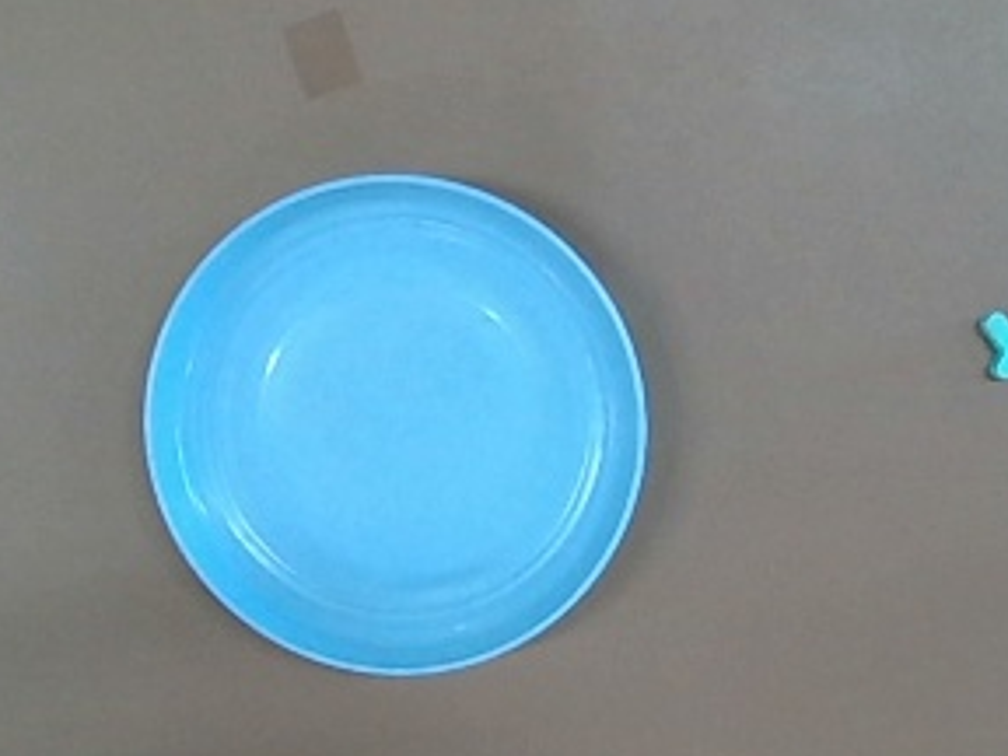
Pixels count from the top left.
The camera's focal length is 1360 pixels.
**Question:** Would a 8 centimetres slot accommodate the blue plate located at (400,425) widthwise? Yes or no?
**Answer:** No.

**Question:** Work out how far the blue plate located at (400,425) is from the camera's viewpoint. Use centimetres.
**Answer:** ~55.3 centimetres.

